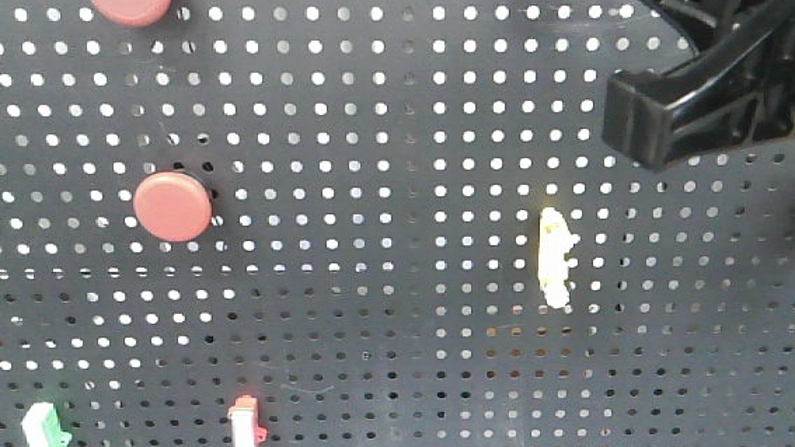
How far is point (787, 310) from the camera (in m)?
0.433
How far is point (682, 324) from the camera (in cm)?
43.6
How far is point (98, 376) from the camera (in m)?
0.435
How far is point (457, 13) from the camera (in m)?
0.348
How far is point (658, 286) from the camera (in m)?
0.423
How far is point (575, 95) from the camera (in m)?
0.367
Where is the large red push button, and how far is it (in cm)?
(173, 206), 36.4 cm
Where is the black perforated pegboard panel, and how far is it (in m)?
(323, 266), 0.408 m
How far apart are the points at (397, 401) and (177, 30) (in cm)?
25.3
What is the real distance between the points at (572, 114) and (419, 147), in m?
0.085
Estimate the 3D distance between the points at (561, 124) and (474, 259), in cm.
9.4
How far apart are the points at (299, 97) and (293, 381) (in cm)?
18.1
